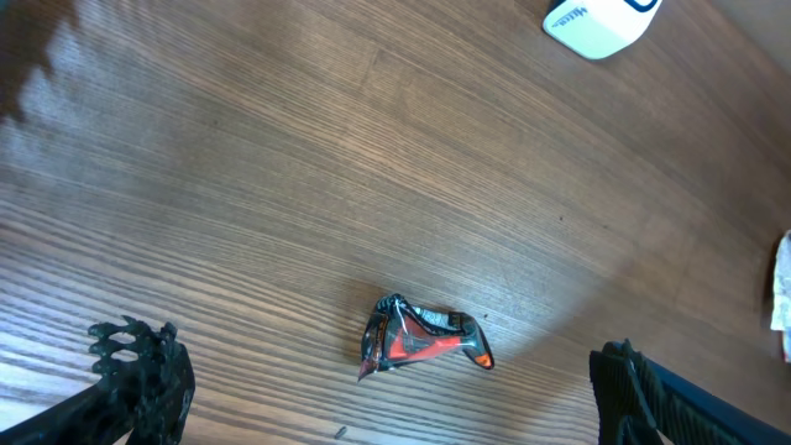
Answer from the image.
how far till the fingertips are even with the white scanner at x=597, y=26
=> ~0.364 meters
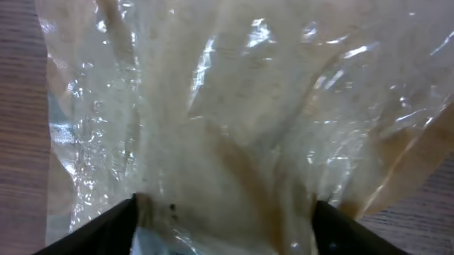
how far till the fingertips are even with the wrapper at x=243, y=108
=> ~0.022 meters
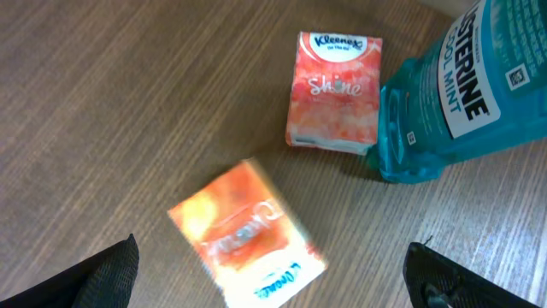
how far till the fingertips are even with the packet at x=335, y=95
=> ~0.094 meters
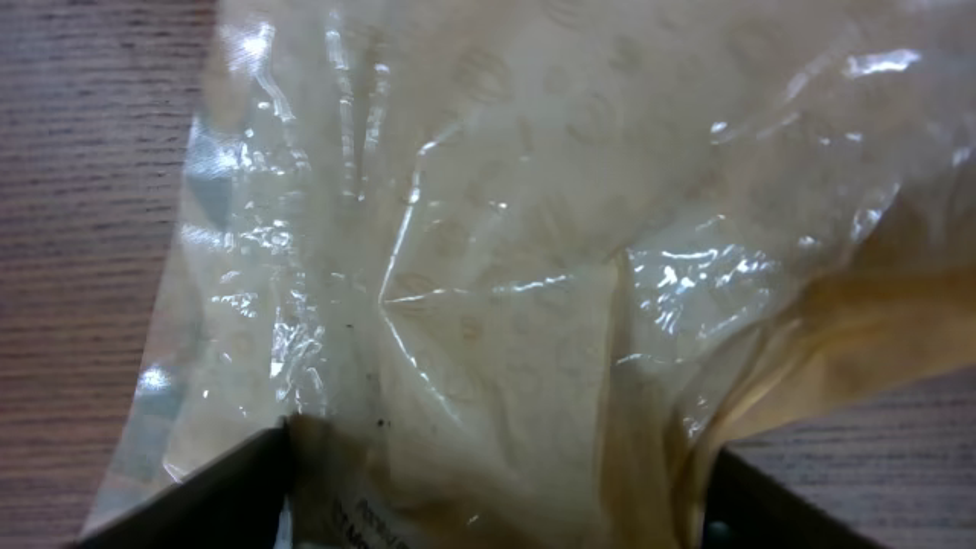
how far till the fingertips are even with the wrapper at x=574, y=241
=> ~0.017 meters
